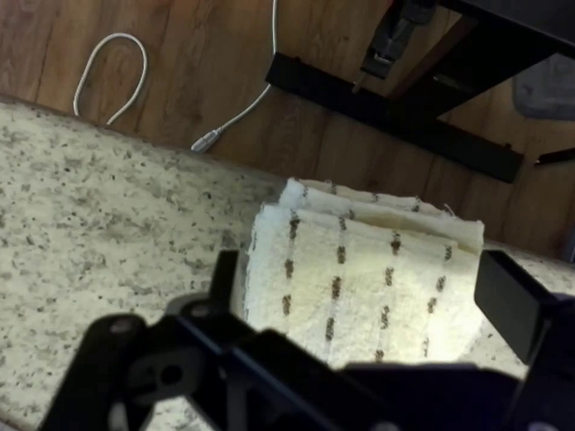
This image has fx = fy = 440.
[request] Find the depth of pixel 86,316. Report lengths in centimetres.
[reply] The z-distance from the camera to pixel 86,316 is 22.5 cm.
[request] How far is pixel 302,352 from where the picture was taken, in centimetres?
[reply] The distance from the camera to pixel 302,352 is 9.1 cm.
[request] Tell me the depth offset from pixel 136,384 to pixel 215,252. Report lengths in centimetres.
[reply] Seen from the camera, pixel 215,252 lies further off than pixel 136,384 by about 12.7 cm.
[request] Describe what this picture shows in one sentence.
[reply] A robot gripper's black jaws are around a folded cream cloth with brown dashed stripes on a speckled countertop, with a wooden-looking floor, a white cable and a black metal stand beyond it.
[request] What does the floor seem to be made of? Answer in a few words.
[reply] Wood or wood-look planks
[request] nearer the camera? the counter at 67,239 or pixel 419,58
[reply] Of the counter at 67,239 and pixel 419,58, the camera is closer to the counter at 67,239.
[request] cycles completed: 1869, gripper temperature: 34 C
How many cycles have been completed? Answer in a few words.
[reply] 1869 cycles
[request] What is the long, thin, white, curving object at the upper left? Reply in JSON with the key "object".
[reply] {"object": "cable"}
